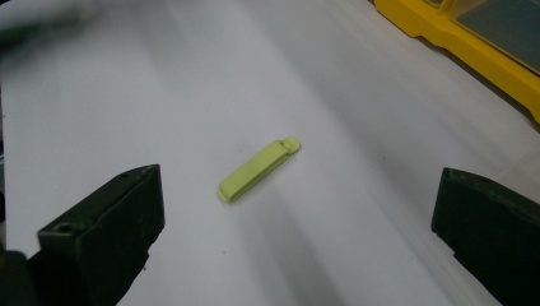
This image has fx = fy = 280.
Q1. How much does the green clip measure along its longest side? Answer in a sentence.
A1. The maximum extent of the green clip is roughly 68 millimeters.

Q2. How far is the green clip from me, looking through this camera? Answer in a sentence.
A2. The camera's distance to the green clip comes out to 190 millimeters.

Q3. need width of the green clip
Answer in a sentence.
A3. Edge to edge, the green clip spans 15 millimeters.

